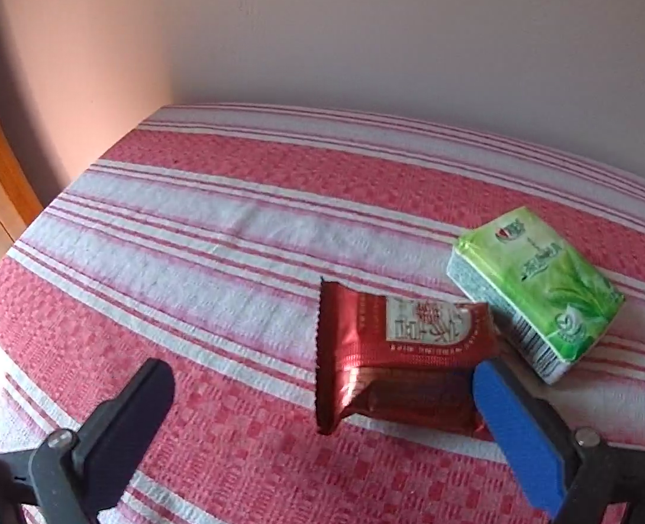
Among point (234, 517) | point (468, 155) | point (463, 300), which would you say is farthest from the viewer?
point (468, 155)

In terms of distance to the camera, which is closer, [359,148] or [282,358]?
[282,358]

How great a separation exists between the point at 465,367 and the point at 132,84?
432mm

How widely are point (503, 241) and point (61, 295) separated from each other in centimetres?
22.7

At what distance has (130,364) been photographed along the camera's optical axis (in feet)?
0.456

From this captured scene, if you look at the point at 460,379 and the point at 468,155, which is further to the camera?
the point at 468,155

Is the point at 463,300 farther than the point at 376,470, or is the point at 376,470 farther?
the point at 463,300

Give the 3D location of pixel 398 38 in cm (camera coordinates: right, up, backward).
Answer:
(6.0, 17.6, -24.1)

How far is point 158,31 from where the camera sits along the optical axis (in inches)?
11.33

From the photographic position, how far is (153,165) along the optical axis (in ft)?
0.814

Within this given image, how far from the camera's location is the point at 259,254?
0.180 m

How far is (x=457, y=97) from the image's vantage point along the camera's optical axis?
26.2cm

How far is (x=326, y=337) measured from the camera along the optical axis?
0.116m

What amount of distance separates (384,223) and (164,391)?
0.137 meters

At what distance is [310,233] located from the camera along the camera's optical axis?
18.8cm

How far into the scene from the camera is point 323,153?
0.241 metres

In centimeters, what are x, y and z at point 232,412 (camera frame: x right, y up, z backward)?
(-3.4, -5.7, -12.5)

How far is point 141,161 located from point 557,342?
0.293m

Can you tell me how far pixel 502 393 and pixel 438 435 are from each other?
0.039m

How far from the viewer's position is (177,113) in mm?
314

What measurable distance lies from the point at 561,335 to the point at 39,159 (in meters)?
0.784

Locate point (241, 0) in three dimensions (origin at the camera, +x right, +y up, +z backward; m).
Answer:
(-0.071, 0.227, -0.249)

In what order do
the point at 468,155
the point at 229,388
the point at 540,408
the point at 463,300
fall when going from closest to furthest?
the point at 540,408
the point at 229,388
the point at 463,300
the point at 468,155
